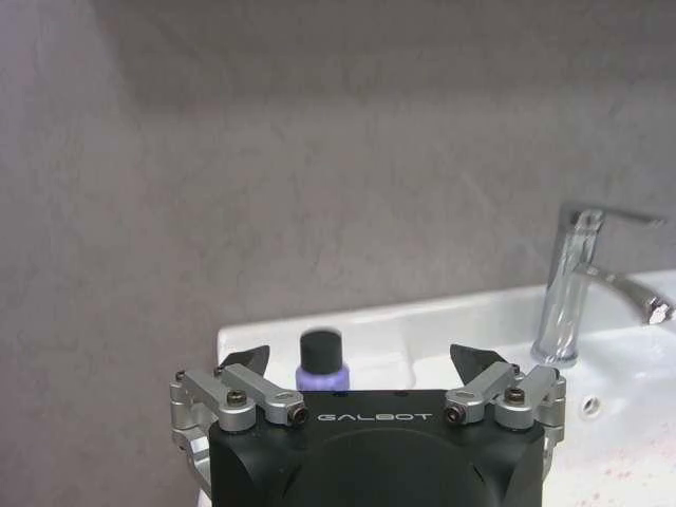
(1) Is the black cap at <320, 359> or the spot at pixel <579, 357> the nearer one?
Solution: the black cap at <320, 359>
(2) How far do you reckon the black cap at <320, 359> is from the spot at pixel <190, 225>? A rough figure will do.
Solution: 22 cm
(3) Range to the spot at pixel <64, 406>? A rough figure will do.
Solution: 47 cm
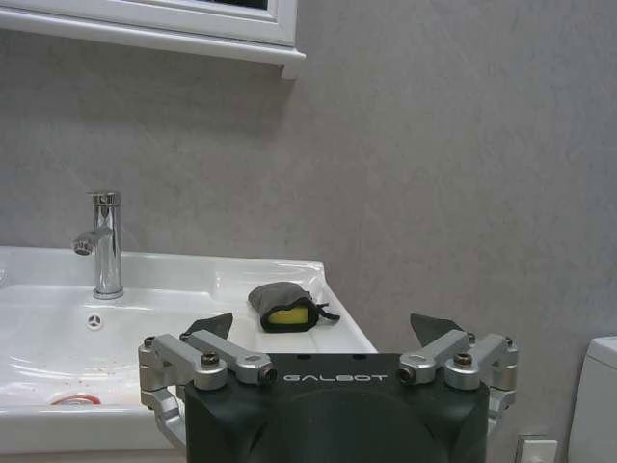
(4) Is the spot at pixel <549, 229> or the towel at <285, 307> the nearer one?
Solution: the towel at <285, 307>
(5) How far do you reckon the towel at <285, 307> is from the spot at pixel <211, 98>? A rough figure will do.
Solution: 43 cm
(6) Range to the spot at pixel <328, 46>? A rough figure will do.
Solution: 74 cm
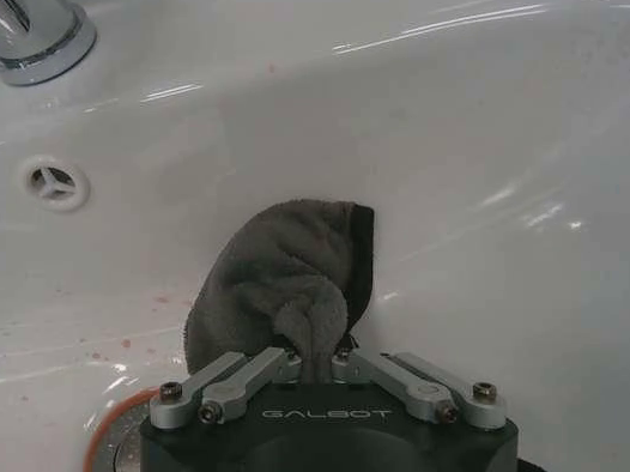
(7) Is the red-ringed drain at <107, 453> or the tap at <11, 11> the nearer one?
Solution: the tap
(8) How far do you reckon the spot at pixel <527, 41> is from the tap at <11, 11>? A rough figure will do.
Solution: 20 cm
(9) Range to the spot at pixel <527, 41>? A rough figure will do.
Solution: 17 cm
